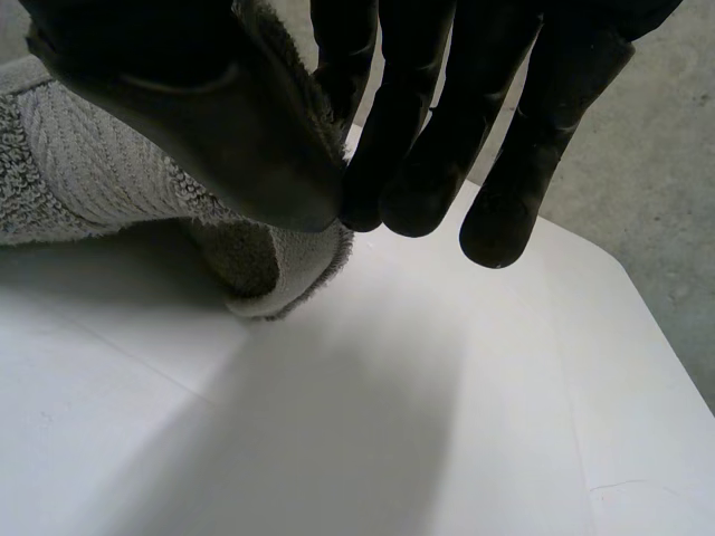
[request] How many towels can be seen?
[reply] Just one
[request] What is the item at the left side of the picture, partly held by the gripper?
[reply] It is a grey, fuzzy towel with a ribbed woven band.
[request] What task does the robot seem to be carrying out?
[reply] It seems to be gripping or handling a grey towel on a white table.
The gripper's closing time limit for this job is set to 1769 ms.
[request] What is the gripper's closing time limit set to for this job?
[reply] The gripper's closing time limit is set to 1769 ms.
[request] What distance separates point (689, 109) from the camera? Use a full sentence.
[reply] Point (689, 109) has a depth from the camera of 52.9 cm.
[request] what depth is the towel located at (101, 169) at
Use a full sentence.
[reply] Along the camera's viewing axis, the towel located at (101, 169) is 14.7 cm out.
